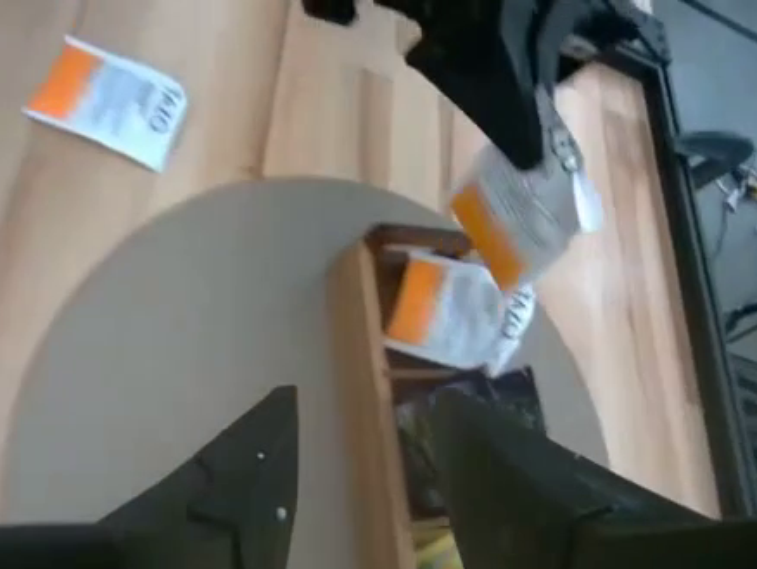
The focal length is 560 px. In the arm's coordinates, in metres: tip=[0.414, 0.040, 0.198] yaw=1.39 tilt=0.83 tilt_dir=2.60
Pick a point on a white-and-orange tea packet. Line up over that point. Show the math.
White-and-orange tea packet: pixel (104, 97)
Spot straight below the gripper: (198, 496)
Error right in the picture: about -0.078 m
Error up in the picture: about 0.229 m
Picture right, in the arm's axes = (cos(yaw), sin(yaw)) = (cos(1.39), sin(1.39)) = (0.180, 0.984)
Picture up, in the arm's axes = (-sin(yaw), cos(yaw)) = (-0.984, 0.180)
Move = error right * picture right + error up * picture up = -0.078 * (0.180, 0.984) + 0.229 * (-0.984, 0.180) = (-0.239, -0.036) m
Target = tip + move = (0.414, 0.040) + (-0.239, -0.036) = (0.175, 0.004) m
Distance to move = sqrt((-0.239)^2 + (-0.036)^2) = 0.242 m
Lined up before moving (within 0.02 m)? 0.242 >= 0.02, so no
